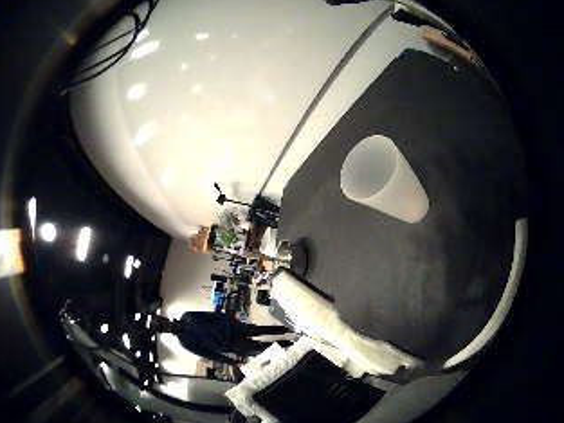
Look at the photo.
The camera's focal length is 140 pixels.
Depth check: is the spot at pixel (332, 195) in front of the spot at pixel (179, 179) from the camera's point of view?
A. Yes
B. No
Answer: A. Yes
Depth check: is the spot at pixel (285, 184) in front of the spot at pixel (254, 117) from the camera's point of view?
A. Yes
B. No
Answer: B. No
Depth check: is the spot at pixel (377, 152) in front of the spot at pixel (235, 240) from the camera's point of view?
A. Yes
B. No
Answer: A. Yes
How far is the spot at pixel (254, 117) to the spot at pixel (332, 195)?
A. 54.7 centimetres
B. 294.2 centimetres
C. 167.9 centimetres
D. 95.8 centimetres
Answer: A. 54.7 centimetres
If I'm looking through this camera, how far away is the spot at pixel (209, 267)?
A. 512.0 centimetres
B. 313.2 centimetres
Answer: A. 512.0 centimetres
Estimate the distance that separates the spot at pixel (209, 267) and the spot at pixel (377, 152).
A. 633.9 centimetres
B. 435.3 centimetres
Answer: A. 633.9 centimetres
